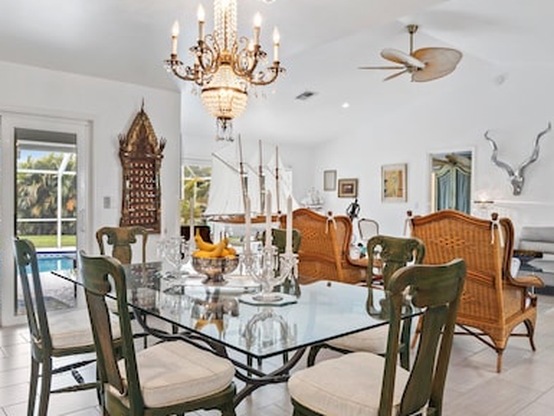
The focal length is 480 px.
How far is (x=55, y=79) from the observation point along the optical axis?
425 centimetres

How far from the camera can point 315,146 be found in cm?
1073

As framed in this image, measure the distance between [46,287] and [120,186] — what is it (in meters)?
1.24

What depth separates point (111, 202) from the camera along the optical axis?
15.1 ft

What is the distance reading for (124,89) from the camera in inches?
184

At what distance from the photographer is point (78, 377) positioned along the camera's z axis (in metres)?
2.46

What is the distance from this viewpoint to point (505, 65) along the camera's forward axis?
738 cm

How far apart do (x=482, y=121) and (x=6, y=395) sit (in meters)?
7.53

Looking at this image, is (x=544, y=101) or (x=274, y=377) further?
(x=544, y=101)

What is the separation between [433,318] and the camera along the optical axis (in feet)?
5.15

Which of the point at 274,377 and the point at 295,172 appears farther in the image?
the point at 295,172

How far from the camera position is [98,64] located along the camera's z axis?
13.9 ft

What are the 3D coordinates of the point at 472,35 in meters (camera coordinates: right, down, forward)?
(2.32, -2.06, 5.80)

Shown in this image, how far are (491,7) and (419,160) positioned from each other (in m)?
4.34

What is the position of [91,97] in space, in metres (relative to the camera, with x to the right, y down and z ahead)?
(-1.76, -1.05, 4.47)

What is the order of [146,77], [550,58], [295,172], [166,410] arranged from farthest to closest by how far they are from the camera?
[295,172]
[550,58]
[146,77]
[166,410]

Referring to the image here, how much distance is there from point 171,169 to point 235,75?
2.41 m

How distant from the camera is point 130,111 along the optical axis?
186 inches

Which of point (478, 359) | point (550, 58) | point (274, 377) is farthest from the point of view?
point (550, 58)

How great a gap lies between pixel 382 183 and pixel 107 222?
6137 mm

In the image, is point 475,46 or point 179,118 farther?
point 475,46

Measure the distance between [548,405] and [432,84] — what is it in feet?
20.8

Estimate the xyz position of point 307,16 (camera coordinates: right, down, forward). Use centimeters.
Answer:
(22, -142, 355)
